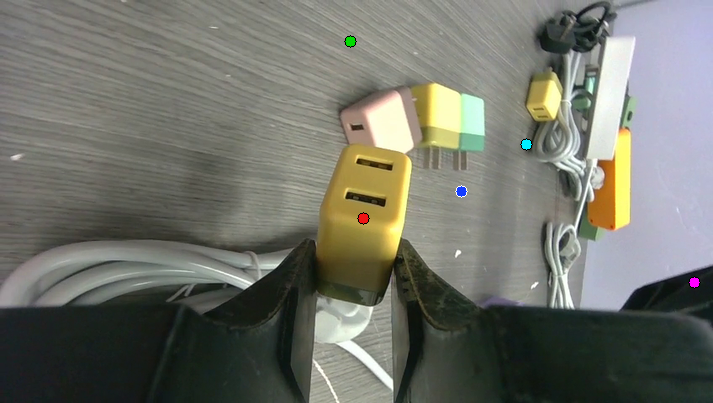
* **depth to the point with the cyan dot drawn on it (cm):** 44.8
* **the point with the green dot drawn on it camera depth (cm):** 23.0
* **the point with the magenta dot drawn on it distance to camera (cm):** 27.1
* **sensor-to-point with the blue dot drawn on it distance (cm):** 34.2
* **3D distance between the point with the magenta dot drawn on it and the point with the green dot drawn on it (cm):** 30.8
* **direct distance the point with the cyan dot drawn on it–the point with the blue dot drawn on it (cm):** 16.6
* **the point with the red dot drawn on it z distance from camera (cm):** 10.5
